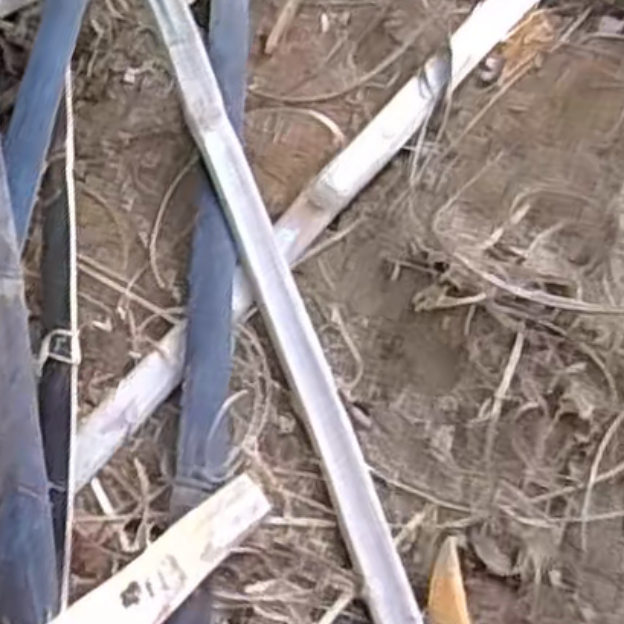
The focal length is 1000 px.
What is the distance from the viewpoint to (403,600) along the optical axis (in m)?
0.696

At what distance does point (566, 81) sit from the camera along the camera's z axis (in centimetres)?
89.6

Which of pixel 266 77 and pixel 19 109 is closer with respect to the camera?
pixel 19 109

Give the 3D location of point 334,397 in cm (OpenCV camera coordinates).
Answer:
(1.6, 6.0, 73.3)

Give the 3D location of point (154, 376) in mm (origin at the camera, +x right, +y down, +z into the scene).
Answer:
(-113, 46, 723)

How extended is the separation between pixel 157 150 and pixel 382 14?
252mm

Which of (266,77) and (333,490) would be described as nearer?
(333,490)

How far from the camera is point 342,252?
797 mm

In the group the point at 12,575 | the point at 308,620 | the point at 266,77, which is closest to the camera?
the point at 12,575

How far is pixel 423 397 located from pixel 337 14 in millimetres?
365

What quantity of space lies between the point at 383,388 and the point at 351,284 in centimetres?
8.5

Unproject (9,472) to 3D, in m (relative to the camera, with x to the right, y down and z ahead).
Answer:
(-0.194, 0.102, 0.645)

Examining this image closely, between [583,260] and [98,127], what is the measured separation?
40.5 cm

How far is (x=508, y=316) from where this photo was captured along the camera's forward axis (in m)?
0.762

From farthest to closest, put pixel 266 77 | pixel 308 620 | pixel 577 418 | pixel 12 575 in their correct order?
1. pixel 266 77
2. pixel 577 418
3. pixel 308 620
4. pixel 12 575

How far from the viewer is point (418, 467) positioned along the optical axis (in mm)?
744

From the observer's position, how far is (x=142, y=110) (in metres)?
0.833

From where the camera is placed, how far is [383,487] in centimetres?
73.0

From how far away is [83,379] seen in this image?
72.4 cm

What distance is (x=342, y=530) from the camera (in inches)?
27.83

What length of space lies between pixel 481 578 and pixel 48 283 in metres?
0.372

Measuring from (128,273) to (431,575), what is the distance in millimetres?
305

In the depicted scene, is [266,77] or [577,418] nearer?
[577,418]
